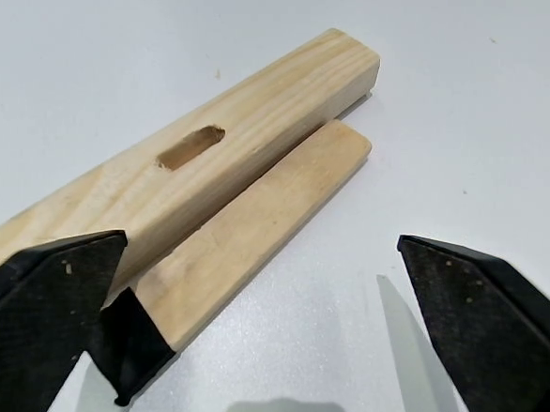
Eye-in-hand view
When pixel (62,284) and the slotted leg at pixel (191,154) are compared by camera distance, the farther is the slotted leg at pixel (191,154).
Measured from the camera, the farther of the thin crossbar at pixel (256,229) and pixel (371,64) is pixel (371,64).
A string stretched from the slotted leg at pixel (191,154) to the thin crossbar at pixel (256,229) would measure 42 mm.
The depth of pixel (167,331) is 94 mm.
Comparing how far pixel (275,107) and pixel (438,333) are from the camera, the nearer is pixel (438,333).
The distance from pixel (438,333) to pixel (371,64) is 131 mm.
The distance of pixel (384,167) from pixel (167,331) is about 127 mm.
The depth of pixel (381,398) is 99 mm.
